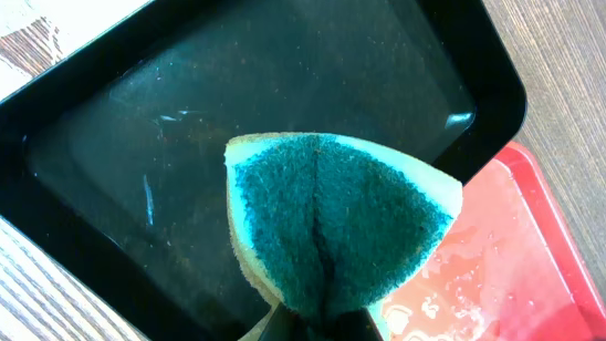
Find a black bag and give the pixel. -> Black bag not visible.
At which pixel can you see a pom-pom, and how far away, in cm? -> No pom-pom in view.
What's the 3D distance point (286, 144) to the folded green-and-yellow sponge near (334, 217)? -> 2.0 centimetres.
Locate a black tray with one point. -> (135, 110)
How much distance lies between point (105, 122) and point (367, 6), point to point? -> 17.6 centimetres.
